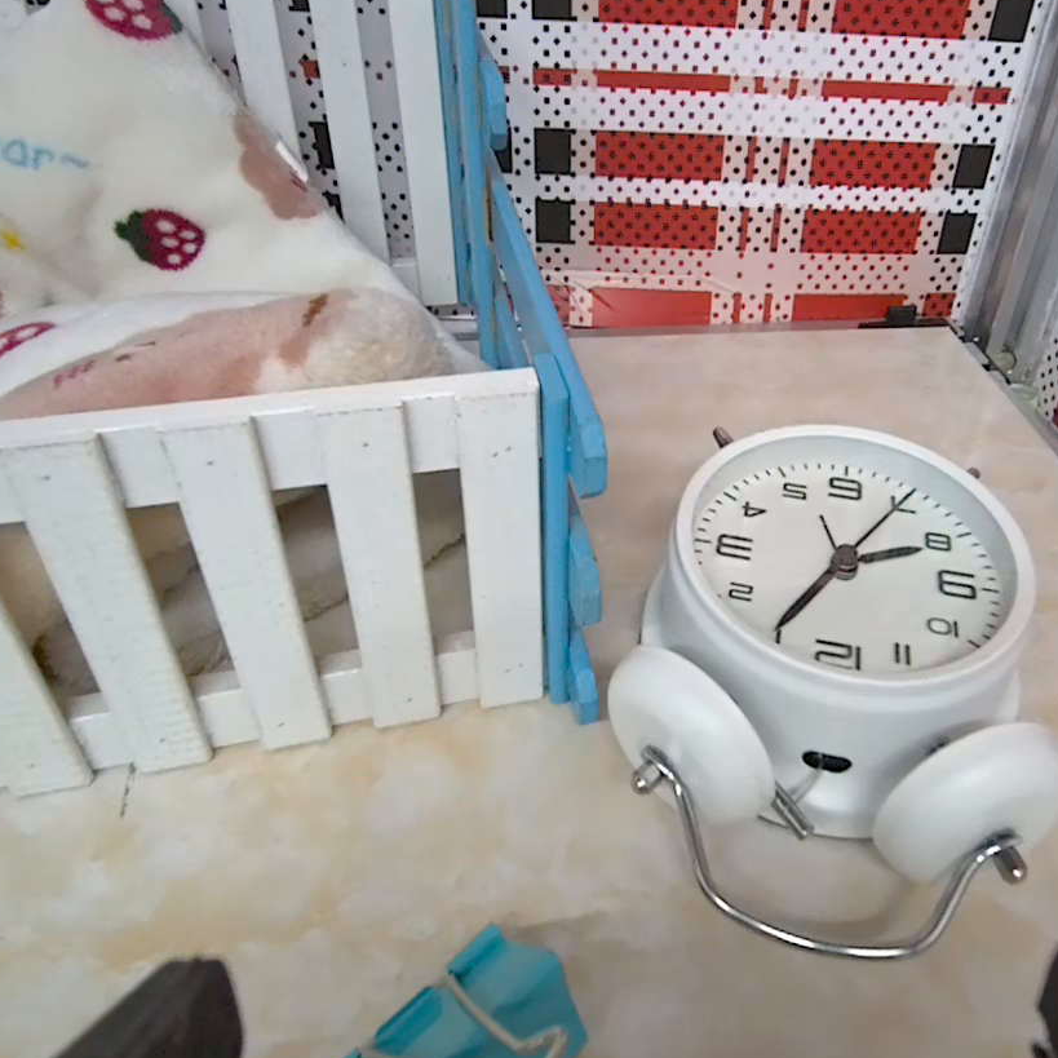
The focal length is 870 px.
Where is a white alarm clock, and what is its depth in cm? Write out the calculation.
Pixel: (814, 691)
Edge pixels: (613, 721), (1022, 656)
Span in the image = √((1022 − 613)² + (721 − 656)²) = 414 px
Actual span ≈ 10.5 cm
Distance = focal length × actual span / span in the image = 870 × 10.5 / 414 = 22.1 cm
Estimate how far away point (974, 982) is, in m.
0.21
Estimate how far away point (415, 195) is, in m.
0.42
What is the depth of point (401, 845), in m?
0.23
